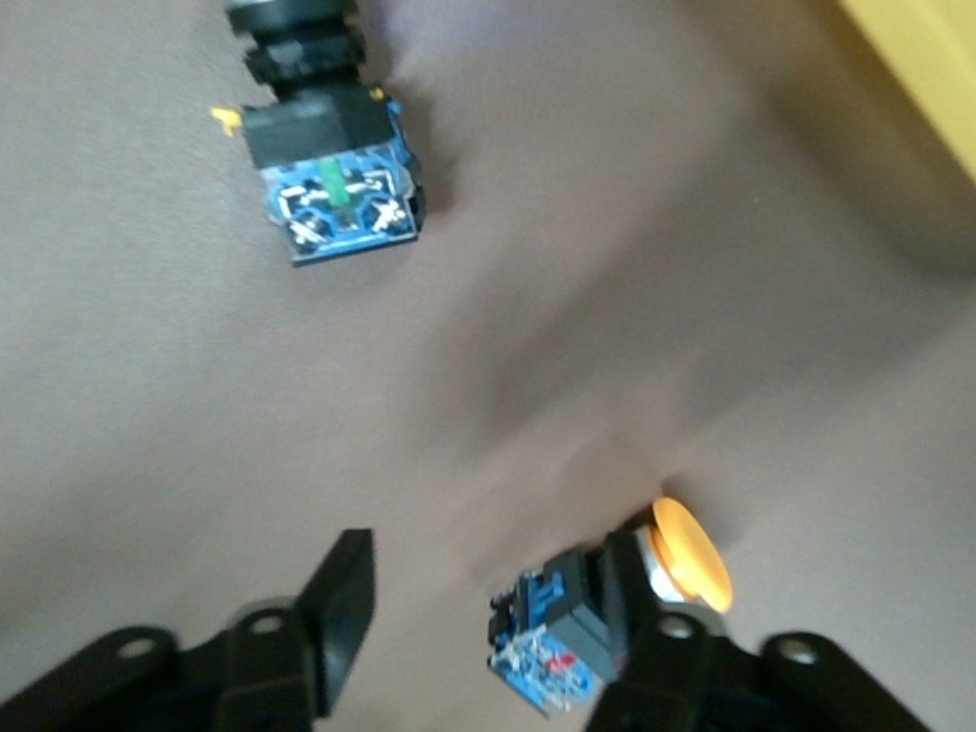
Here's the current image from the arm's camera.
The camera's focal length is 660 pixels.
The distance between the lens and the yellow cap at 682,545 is 0.20m.
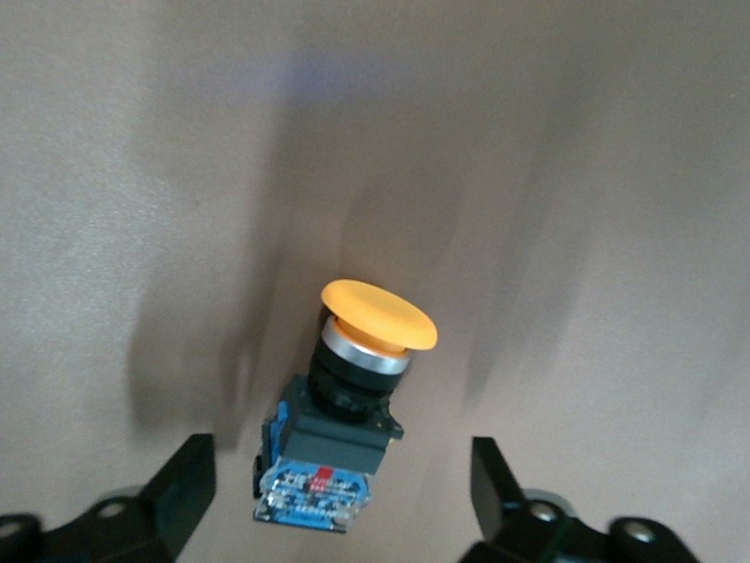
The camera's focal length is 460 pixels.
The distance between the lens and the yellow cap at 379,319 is 0.13m.
